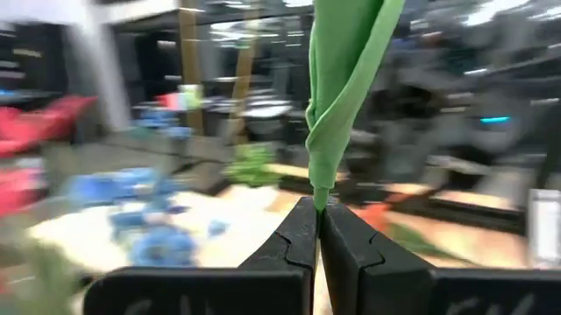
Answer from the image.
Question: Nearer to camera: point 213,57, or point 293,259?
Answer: point 293,259

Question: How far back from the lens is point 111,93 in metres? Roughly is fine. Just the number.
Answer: 3.9

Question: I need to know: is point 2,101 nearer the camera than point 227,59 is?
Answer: yep

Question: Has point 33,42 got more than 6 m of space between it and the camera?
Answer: nope

